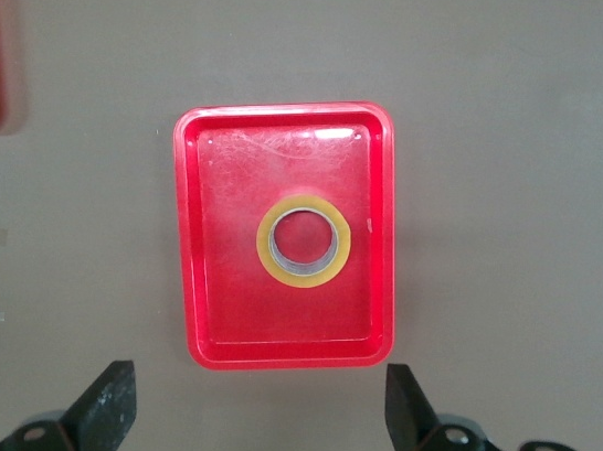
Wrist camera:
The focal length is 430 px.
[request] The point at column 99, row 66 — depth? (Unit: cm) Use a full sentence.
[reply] Seen from the camera, the point at column 99, row 66 lies at a depth of 53cm.
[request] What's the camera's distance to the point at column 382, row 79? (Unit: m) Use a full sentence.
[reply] The distance between the lens and the point at column 382, row 79 is 0.53m.
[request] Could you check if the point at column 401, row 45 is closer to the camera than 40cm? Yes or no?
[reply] no
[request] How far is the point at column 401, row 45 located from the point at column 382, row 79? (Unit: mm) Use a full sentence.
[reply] The straight-line distance between the point at column 401, row 45 and the point at column 382, row 79 is 47mm.
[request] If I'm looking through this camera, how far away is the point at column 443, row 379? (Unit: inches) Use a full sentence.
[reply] From the viewpoint of this photo, the point at column 443, row 379 is 23in away.
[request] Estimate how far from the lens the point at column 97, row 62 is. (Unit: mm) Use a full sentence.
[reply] The point at column 97, row 62 is at a depth of 526mm.
